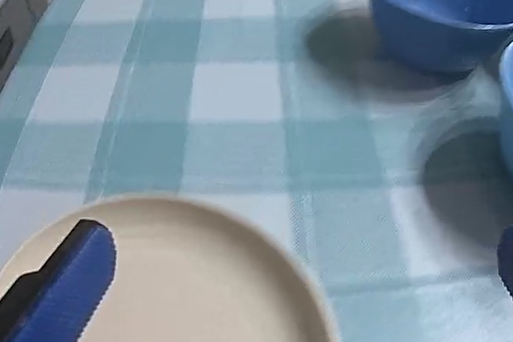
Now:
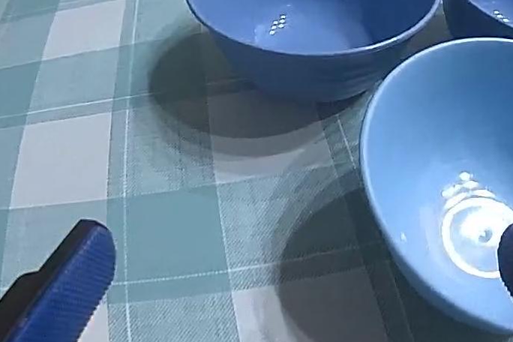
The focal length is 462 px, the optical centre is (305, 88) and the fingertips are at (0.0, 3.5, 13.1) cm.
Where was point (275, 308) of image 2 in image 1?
[422, 202]
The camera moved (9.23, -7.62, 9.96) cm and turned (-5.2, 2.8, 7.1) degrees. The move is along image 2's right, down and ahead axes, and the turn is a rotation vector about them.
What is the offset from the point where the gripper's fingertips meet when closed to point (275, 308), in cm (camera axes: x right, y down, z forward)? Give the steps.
Match in image 1: (422, 202)
Lens distortion: too large to triangulate
Depth by eye ≈ 23.0 cm
Right of the camera ≈ -1.6 cm
Down from the camera ≈ 11.9 cm
Offset = (right, down, depth) - fingertips = (-1.6, 11.9, 23.0) - (0.0, 3.5, 13.1) = (-1.6, 8.4, 9.9) cm
Between the fingers? no
